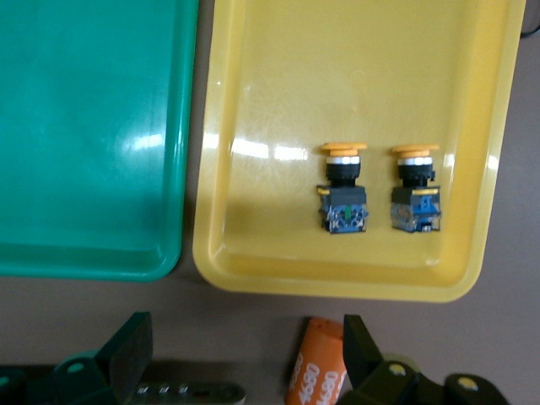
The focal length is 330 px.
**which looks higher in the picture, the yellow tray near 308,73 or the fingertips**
The yellow tray near 308,73 is higher in the picture.

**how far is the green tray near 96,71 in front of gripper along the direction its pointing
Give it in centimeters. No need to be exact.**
Estimated 13 cm.

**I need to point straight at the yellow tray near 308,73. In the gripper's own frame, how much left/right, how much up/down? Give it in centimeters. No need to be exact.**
Go 4 cm to the right and 16 cm up.

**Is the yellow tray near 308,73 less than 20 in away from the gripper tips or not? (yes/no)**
Yes

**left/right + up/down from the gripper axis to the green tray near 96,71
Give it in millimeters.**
Aligning the claw with the green tray near 96,71 in the tool frame takes 134 mm to the left and 157 mm up.

